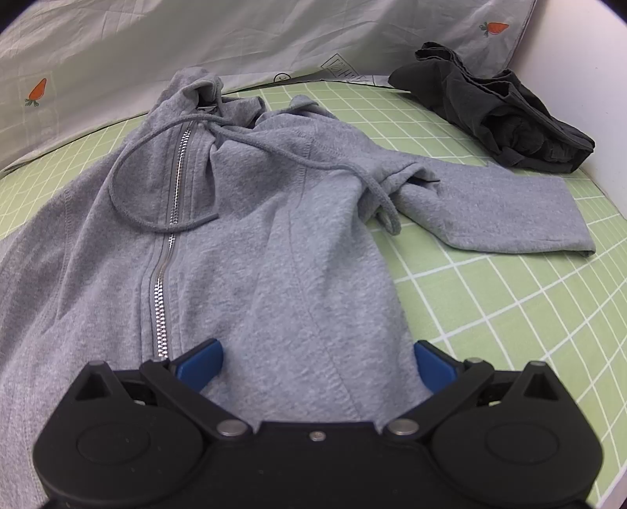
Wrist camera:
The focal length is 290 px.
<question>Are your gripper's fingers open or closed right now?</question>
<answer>My gripper's fingers are open, with a wide gap between them.</answer>
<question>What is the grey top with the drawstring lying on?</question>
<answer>A green checked sheet</answer>
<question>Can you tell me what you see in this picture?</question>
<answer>A grey top with a metal zip and a long drawstring is spread on a green checked sheet, with a bundled dark cloth behind it, a pale cloth with carrot prints at the back, and my black gripper with blue fingertips in front.</answer>
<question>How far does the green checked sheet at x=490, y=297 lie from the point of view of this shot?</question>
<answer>18.6 centimetres</answer>
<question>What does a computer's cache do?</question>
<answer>It keeps recently or often used data close at hand so it can be reached faster.</answer>
